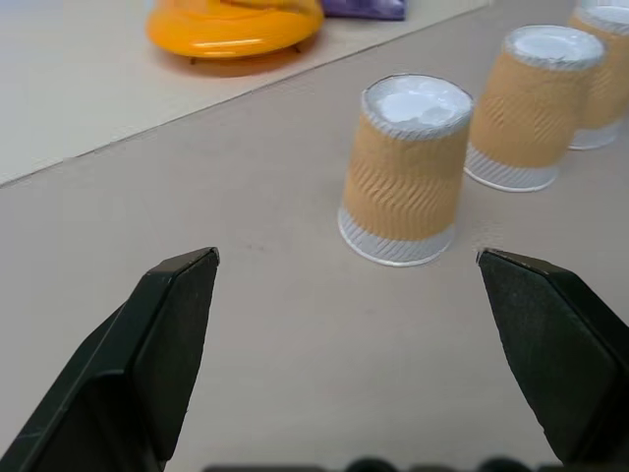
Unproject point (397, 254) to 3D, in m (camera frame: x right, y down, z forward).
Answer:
(0.048, 0.008, 0.223)

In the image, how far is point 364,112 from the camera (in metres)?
0.186

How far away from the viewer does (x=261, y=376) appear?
183 millimetres

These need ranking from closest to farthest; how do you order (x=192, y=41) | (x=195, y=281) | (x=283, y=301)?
(x=195, y=281)
(x=283, y=301)
(x=192, y=41)

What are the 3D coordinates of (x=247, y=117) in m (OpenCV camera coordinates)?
(-0.058, -0.106, 0.332)

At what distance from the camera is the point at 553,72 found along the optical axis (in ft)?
0.682

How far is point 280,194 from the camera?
0.268 m

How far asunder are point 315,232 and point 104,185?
16.4 cm

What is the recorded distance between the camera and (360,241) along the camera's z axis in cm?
23.0

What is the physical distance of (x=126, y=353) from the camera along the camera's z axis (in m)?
0.060

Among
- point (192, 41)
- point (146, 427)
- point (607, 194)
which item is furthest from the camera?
point (192, 41)

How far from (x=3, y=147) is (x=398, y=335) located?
14.05 inches

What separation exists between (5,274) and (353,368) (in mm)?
216

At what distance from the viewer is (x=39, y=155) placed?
313 mm

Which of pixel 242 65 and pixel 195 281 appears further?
pixel 242 65

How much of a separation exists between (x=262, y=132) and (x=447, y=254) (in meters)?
0.179

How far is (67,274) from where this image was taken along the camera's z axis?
0.230 m

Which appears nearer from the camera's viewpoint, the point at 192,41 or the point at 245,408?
the point at 245,408

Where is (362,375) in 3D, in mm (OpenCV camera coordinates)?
(22, 63, 181)

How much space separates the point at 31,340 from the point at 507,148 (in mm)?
297

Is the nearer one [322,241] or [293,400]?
[293,400]

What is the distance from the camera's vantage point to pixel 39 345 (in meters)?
0.199

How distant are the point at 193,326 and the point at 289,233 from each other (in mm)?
165
